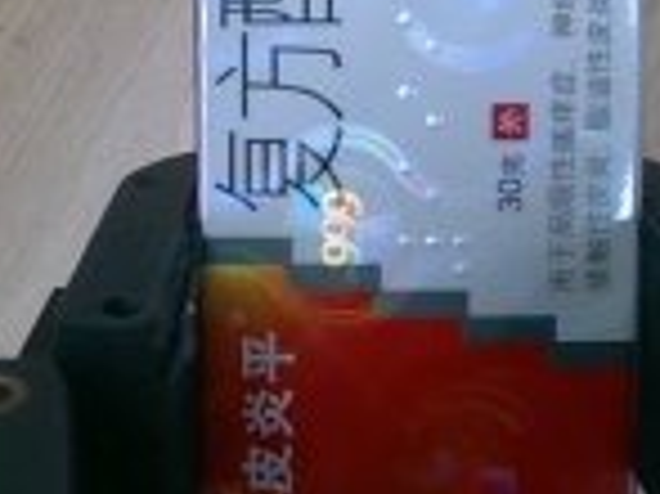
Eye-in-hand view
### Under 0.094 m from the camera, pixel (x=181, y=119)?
No.

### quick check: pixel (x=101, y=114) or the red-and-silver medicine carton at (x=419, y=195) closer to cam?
red-and-silver medicine carton at (x=419, y=195)

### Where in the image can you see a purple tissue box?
Not in frame.

